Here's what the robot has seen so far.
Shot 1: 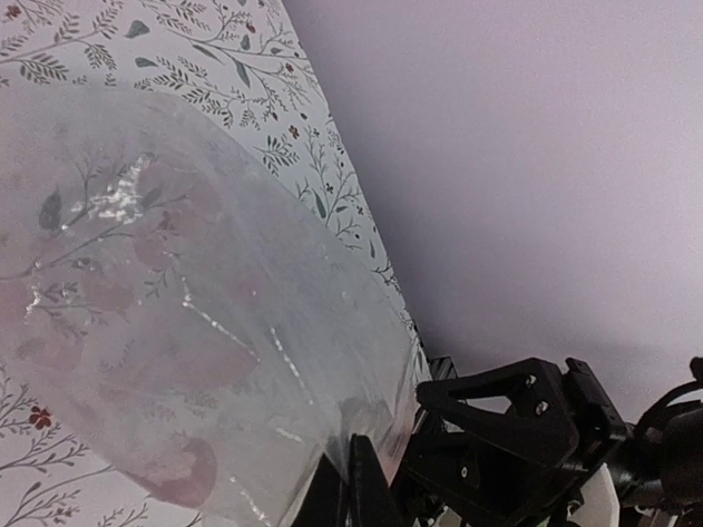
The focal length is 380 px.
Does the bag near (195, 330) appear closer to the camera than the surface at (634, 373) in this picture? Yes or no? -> Yes.
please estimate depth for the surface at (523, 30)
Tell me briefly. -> 15.8 inches or so.
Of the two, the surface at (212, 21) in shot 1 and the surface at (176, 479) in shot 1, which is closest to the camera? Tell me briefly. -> It's the surface at (176, 479) in shot 1.
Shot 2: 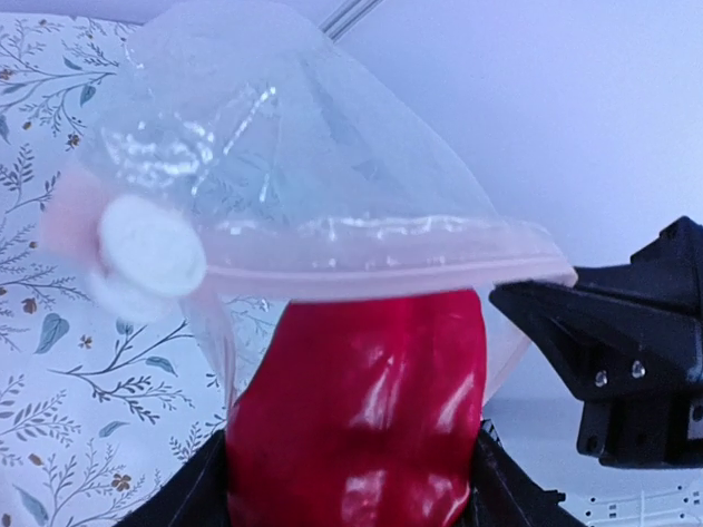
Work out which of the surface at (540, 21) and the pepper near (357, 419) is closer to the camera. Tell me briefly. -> It's the pepper near (357, 419).
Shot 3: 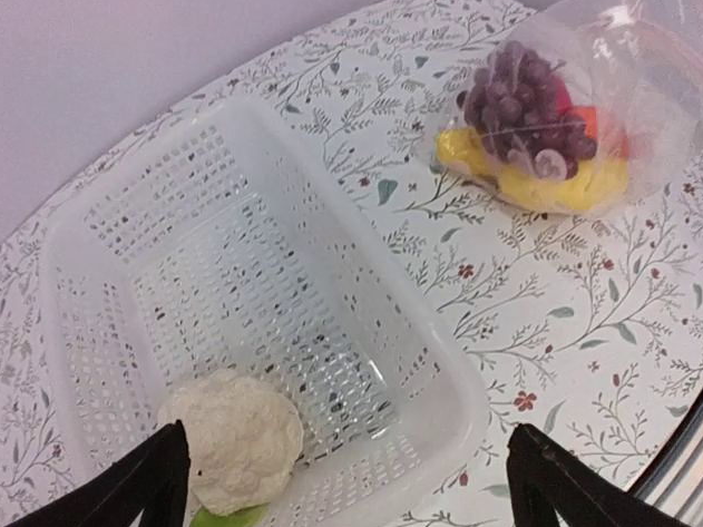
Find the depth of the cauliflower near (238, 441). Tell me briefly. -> About 8.7 inches from the camera.
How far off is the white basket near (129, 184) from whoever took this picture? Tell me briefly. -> 12.4 inches or so.
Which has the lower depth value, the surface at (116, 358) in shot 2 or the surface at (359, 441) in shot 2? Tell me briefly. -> It's the surface at (359, 441) in shot 2.
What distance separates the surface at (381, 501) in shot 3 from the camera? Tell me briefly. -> 6.6 inches, roughly.
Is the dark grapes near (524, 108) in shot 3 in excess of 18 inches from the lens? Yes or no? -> No.
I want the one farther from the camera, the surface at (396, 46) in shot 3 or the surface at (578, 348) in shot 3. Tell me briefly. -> the surface at (396, 46) in shot 3
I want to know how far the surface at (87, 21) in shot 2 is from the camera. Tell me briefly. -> Maybe 11.7 inches.
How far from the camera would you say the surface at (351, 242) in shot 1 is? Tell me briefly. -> 17.7 inches from the camera.
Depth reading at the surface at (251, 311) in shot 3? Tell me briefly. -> 13.2 inches or so.
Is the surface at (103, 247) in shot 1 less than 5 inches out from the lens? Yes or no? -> No.
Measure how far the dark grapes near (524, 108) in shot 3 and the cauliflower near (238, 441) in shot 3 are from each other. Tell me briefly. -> Somewhere around 12.5 inches.
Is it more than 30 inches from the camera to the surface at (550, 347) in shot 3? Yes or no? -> No.
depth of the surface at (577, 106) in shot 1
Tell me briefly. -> Depth: 15.9 inches.
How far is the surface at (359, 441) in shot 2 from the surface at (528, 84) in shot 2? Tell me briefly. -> Just about 21.1 inches.
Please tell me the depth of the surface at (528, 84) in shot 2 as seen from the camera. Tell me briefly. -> It's roughly 17.8 inches from the lens.
